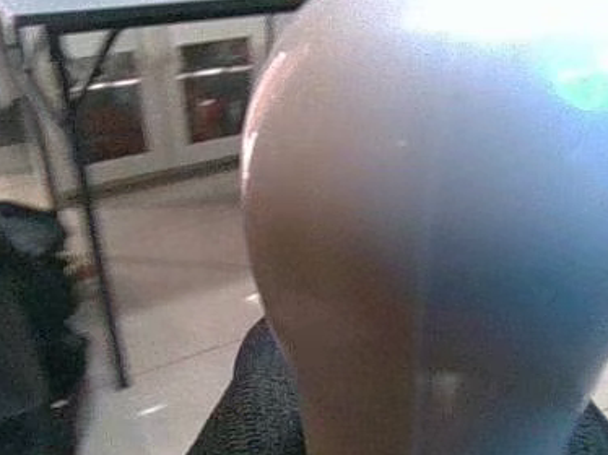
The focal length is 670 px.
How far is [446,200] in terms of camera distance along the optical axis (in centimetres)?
5.3

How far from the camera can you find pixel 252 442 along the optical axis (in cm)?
6.0

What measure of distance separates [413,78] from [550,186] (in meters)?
0.014

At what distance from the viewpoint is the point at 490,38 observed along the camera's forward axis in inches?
2.16

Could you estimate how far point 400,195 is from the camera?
0.054 metres

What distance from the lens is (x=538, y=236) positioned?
5.4cm

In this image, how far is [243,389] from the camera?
0.064 m

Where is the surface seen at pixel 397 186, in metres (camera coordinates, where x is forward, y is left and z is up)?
(0.054, -0.008, 0.003)

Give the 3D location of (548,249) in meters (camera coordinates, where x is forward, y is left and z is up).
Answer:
(0.054, -0.020, -0.002)

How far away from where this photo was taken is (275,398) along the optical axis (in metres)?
0.062

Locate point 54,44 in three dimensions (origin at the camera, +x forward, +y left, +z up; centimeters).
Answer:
(90.4, 32.6, 23.8)

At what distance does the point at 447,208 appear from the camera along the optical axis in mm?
54

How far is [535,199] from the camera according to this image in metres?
0.053
